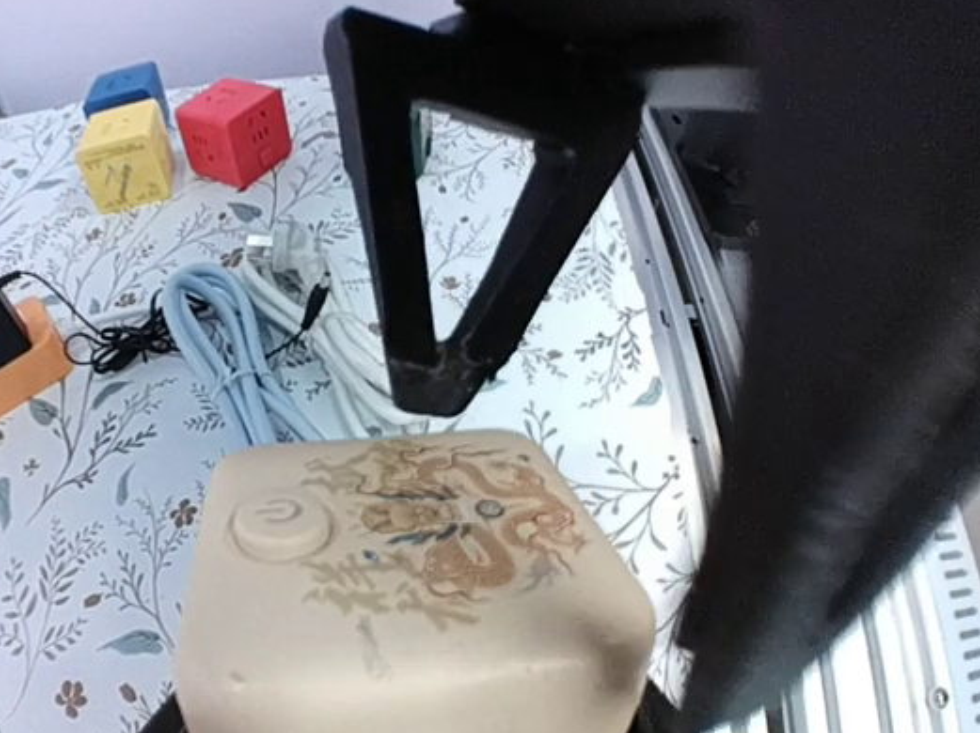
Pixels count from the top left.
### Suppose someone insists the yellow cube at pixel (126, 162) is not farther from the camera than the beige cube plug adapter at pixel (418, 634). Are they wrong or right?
wrong

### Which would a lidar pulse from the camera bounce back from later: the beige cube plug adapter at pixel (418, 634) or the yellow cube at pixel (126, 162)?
the yellow cube

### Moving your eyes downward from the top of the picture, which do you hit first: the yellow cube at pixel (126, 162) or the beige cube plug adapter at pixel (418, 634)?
the yellow cube

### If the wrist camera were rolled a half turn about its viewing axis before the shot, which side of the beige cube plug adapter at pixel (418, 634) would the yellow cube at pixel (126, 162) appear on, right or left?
right

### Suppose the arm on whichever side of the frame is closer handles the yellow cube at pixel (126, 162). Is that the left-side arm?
yes

